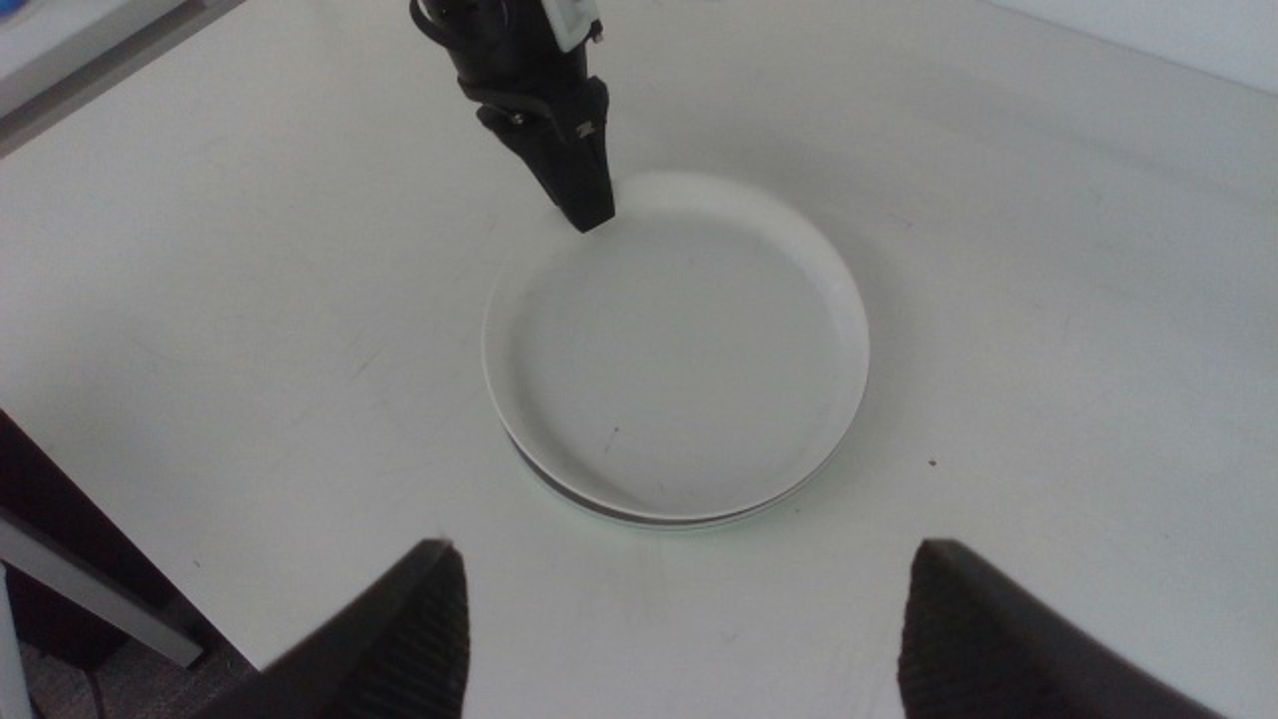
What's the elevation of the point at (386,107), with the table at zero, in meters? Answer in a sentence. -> It's 0.000 meters up.
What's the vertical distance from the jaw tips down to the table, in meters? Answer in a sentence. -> I'd estimate 0.261 meters.
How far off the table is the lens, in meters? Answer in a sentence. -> It's 0.376 meters up.
